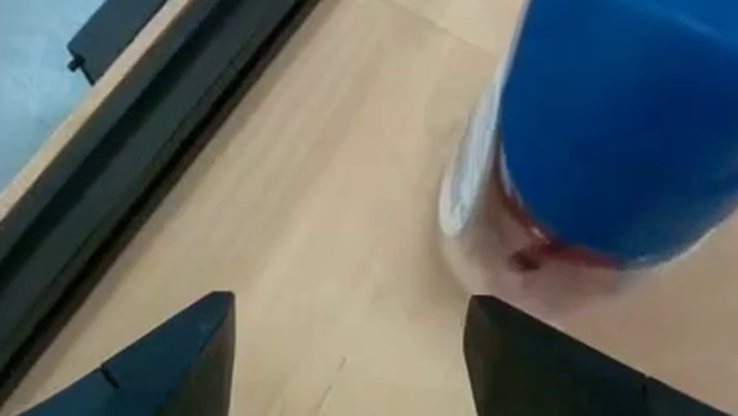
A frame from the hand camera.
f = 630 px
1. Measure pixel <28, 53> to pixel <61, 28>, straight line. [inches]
Best guess: 2.9 inches.
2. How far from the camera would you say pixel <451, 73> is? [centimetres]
Roughly 18.5 centimetres.
